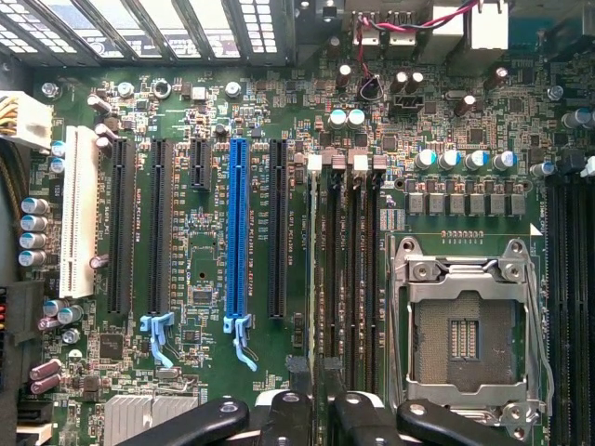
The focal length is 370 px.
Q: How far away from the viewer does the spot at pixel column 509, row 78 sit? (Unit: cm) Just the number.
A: 19.3
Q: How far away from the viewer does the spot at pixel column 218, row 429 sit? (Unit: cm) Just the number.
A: 7.8
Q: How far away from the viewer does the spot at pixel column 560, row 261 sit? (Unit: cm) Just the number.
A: 18.6
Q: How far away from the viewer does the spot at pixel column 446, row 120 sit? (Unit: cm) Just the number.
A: 19.2
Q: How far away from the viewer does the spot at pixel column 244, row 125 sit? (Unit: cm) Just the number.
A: 19.5
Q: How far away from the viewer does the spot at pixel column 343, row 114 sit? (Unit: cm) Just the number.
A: 18.6
